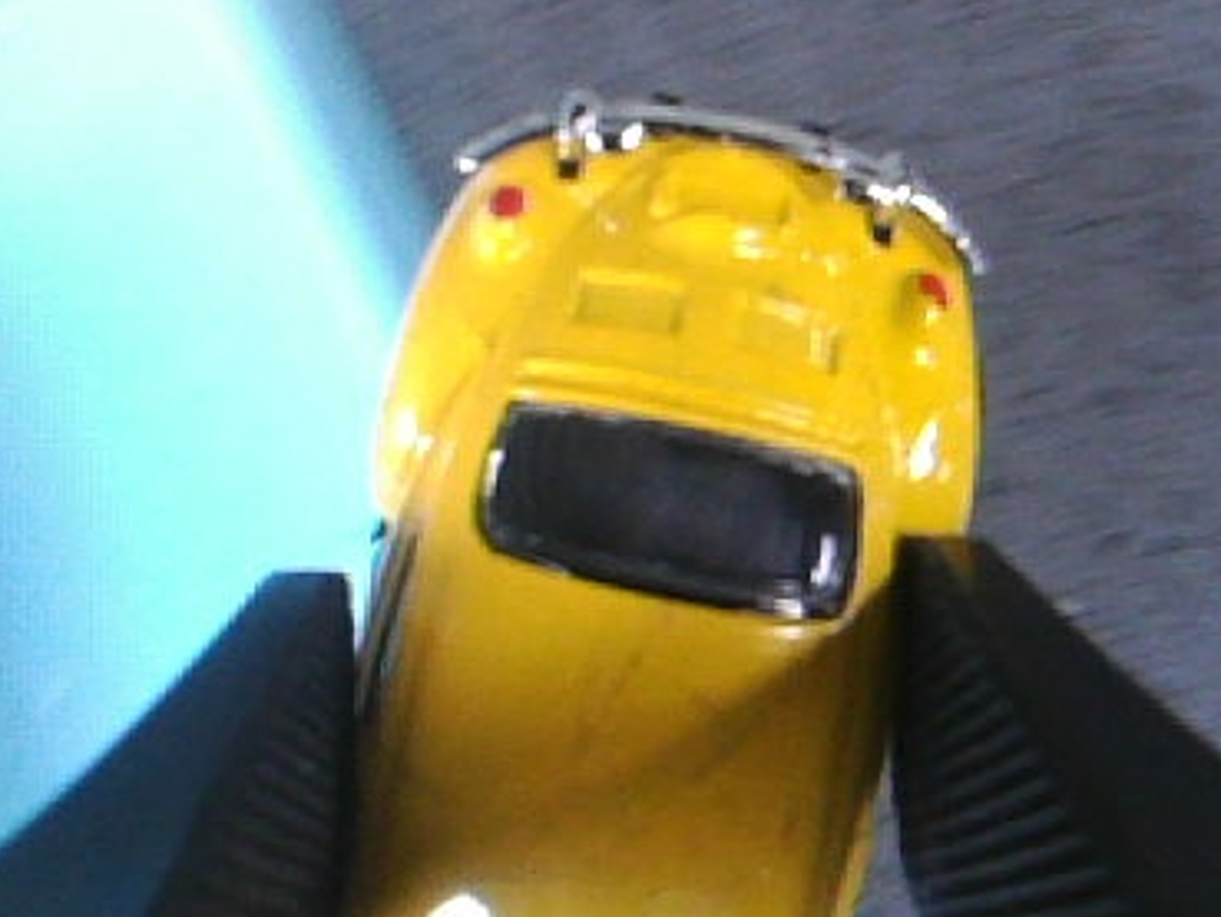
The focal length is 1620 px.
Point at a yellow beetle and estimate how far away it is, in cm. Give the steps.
Position in the image: (679, 402)
Edges: (379, 594), (888, 655)
Size in pixels = √((888 − 379)² + (655 − 594)²) = 513 px
Physical size ≈ 3.6 cm
Depth = focal length × physical size / size in pixels = 1620 × 3.6 / 513 = 11.4 cm
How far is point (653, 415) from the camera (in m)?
0.112
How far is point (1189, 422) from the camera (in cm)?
32.1
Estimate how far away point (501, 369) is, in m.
0.115
